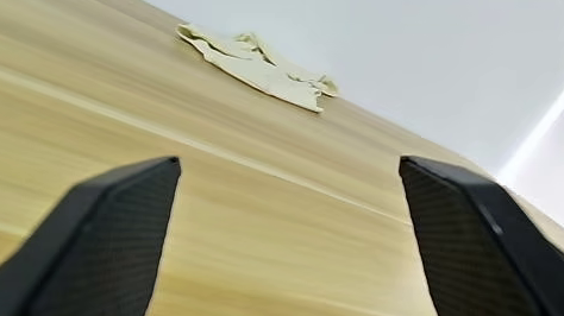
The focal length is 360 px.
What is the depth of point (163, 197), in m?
0.089
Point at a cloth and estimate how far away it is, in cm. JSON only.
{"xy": [243, 56], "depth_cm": 55.5}
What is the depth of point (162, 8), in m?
0.559
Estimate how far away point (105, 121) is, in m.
0.231
